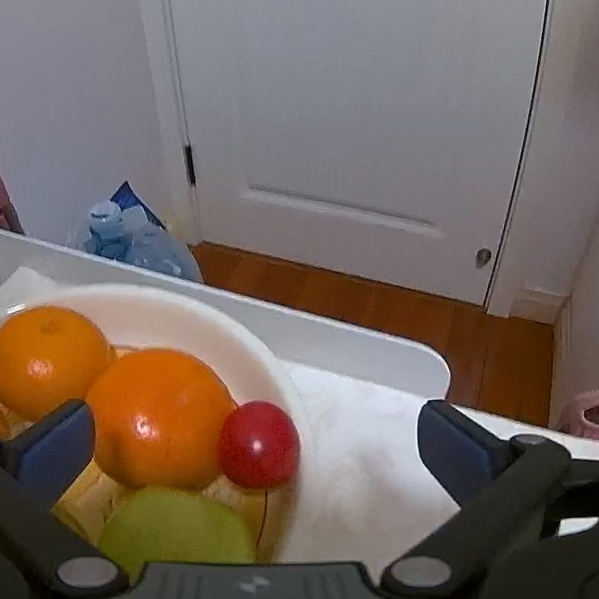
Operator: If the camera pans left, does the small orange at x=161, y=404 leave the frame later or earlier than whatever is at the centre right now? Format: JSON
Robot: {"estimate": "later"}
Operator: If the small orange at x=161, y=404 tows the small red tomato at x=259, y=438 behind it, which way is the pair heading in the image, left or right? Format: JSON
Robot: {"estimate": "left"}
